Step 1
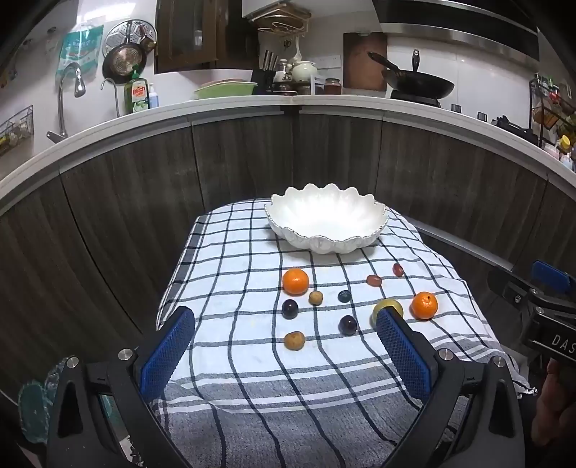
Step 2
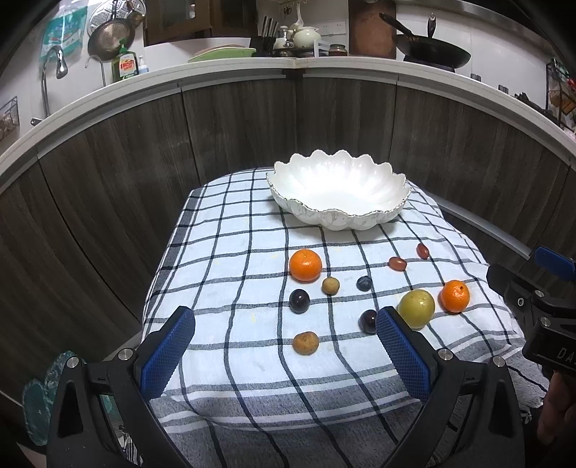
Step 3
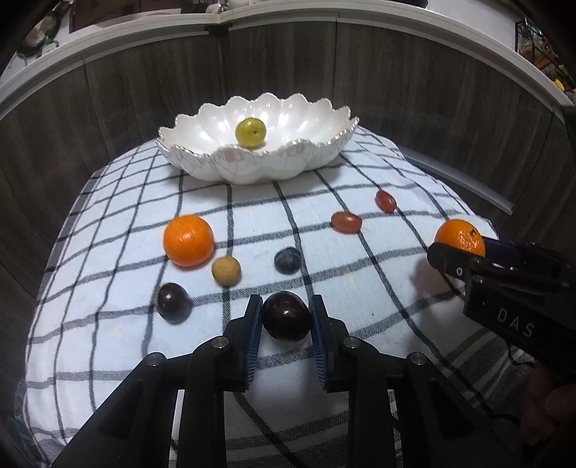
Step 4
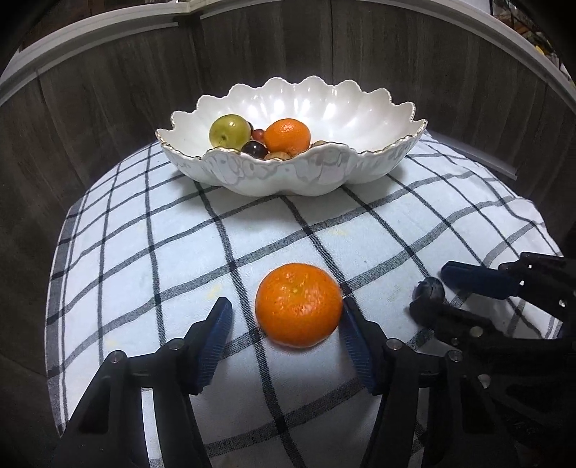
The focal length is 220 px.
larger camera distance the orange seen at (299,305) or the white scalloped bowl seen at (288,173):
The white scalloped bowl
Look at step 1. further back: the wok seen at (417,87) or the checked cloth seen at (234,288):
The wok
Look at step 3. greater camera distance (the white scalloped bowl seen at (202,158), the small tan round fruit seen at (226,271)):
The white scalloped bowl
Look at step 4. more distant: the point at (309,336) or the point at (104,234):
The point at (104,234)
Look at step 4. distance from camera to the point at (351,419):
0.083 meters
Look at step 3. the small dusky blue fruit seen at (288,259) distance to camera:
0.168 meters
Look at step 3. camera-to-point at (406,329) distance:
0.134 meters
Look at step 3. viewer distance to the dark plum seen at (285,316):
0.105 meters
